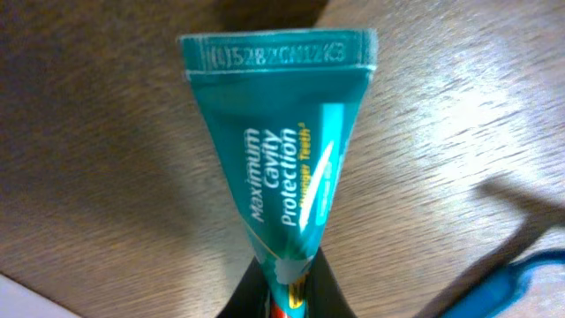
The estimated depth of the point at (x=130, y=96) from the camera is 0.067 m.
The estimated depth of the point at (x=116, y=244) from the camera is 0.097 m.
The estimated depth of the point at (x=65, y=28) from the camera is 0.058 m.
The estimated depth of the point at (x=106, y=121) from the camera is 0.070 m.
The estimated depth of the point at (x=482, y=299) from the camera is 0.108 m.
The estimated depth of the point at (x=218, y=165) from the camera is 0.078 m.
